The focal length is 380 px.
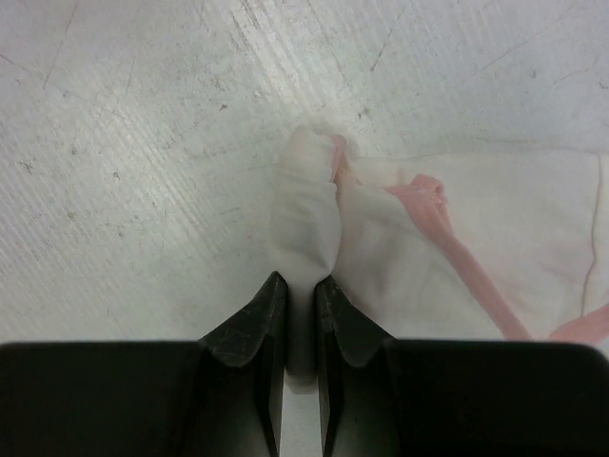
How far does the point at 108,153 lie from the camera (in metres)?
0.144

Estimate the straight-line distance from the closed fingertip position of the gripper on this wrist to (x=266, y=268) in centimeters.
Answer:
1.3

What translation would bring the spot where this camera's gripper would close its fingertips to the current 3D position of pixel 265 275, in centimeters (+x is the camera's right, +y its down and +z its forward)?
(-1.2, 0.1, 0.6)

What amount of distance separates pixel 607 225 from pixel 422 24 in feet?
0.356

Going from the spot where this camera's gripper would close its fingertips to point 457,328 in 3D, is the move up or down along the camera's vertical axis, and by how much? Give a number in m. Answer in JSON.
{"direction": "down", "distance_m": 0.024}

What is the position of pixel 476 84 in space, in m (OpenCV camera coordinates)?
(0.066, -0.055, 0.142)

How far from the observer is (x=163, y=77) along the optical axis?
13.9 centimetres

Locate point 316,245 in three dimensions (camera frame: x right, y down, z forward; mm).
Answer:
(5, 6, 128)

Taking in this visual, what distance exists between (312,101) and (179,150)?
0.179ft

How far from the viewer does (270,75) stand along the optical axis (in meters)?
0.140

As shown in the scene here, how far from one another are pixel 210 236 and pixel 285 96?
0.062 m

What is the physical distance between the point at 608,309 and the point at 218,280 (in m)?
0.165

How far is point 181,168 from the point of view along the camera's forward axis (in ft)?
0.479

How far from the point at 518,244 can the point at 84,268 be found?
178 millimetres

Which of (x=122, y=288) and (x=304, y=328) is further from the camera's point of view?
(x=122, y=288)

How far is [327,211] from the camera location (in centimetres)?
13.2

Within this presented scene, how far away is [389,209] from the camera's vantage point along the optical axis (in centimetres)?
14.4

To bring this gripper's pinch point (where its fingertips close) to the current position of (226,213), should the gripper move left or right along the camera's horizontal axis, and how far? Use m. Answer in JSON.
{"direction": "left", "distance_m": 0.027}

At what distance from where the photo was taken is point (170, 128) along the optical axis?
0.143 meters

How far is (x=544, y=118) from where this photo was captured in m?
0.145

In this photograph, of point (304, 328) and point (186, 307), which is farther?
point (186, 307)

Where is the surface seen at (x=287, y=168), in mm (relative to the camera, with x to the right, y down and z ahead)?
(-5, -21, 136)

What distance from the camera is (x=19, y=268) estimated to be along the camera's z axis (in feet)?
0.500

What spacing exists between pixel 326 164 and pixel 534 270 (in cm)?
9.7
